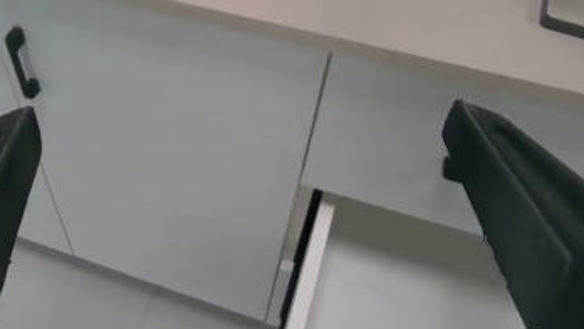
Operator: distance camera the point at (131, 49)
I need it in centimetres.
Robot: around 53.8 centimetres
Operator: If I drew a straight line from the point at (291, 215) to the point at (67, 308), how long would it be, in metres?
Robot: around 0.571 metres
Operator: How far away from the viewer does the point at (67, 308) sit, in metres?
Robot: around 1.008 metres
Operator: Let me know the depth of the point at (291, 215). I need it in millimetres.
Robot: around 704 millimetres
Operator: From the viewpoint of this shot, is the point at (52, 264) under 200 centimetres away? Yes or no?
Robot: yes
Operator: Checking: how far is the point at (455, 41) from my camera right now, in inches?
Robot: around 19.4 inches
